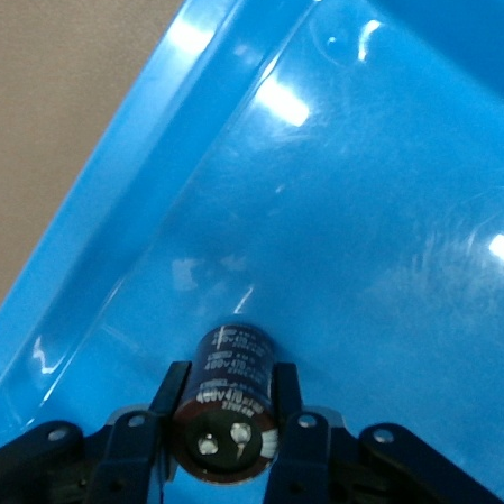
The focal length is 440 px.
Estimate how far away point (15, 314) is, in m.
0.138
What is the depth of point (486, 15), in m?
0.116
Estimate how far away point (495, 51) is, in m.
0.125
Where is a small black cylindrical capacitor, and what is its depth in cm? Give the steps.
Location: (226, 410)
Opposite edges: (180, 403), (272, 403)
Apparent span = 272 - 180 = 92 px
Real span ~ 2.5 cm
Depth = focal length * real span / apparent span = 440 * 2.5 / 92 = 12.0 cm
